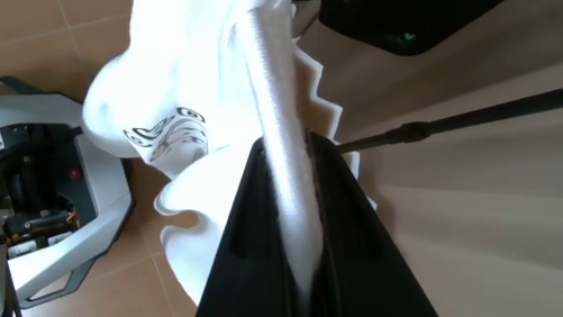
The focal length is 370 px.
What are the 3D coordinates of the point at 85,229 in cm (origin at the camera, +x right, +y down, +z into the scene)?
(-50.6, 18.5, 91.1)

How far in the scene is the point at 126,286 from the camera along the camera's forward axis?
1162mm

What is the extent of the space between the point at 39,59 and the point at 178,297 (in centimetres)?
91.6

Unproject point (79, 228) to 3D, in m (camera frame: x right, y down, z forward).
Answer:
(-0.550, 0.191, 0.955)

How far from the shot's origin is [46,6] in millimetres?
1174

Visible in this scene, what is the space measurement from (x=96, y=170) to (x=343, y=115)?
86.3 cm

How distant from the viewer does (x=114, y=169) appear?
96.3 centimetres

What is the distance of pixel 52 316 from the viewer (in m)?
1.084

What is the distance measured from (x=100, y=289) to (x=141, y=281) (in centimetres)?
12.5

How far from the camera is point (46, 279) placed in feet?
2.818

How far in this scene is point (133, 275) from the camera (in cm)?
117.1

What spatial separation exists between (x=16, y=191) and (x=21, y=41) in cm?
56.1

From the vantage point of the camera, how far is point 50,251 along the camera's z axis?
0.874 metres

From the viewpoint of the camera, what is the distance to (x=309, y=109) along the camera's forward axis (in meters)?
1.385

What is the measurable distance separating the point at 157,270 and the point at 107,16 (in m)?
0.893

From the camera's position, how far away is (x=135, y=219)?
1180 mm

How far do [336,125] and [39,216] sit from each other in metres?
1.022

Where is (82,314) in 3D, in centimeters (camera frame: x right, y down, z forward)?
(-63.2, 49.5, 111.3)
